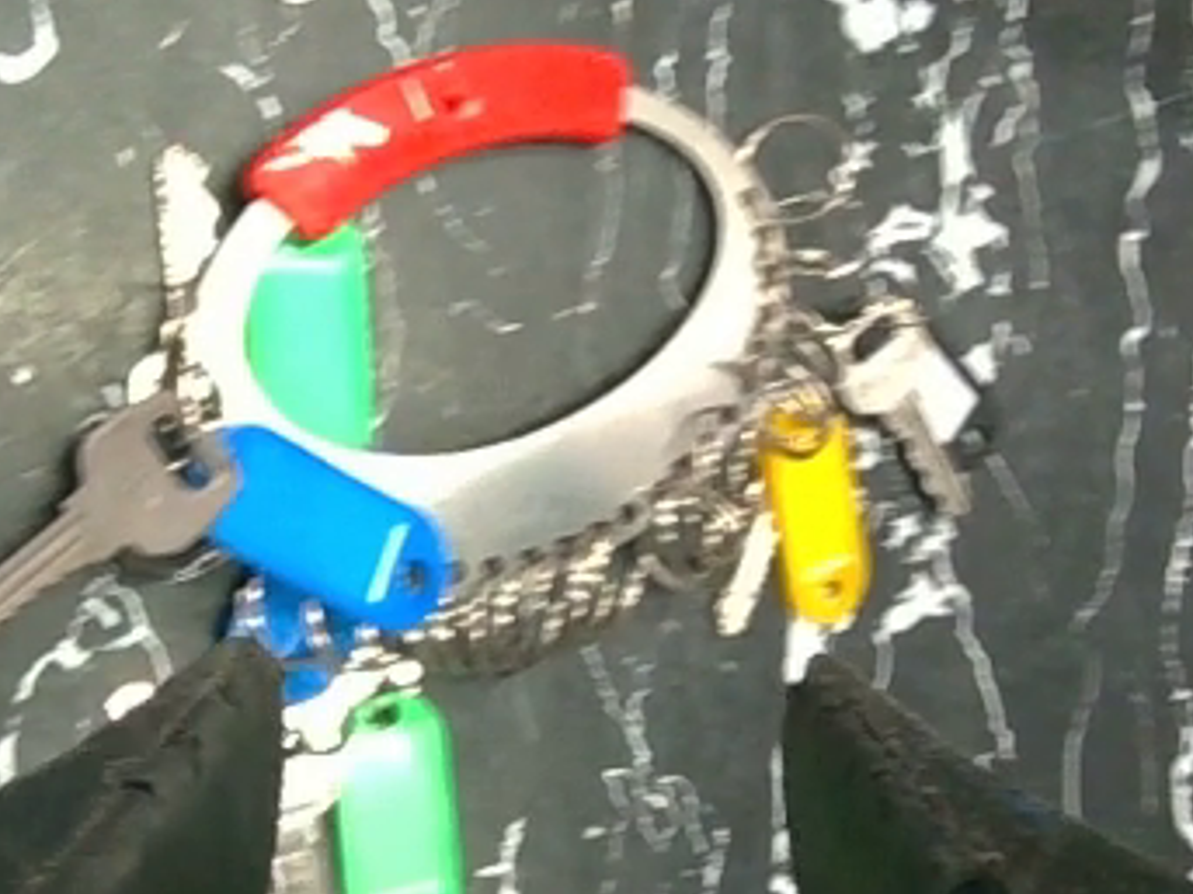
the blue key seen at [346, 551] grasp width ... 2.2 cm.
greater camera distance (the blue key seen at [346, 551], the yellow key seen at [808, 440]) ... The yellow key.
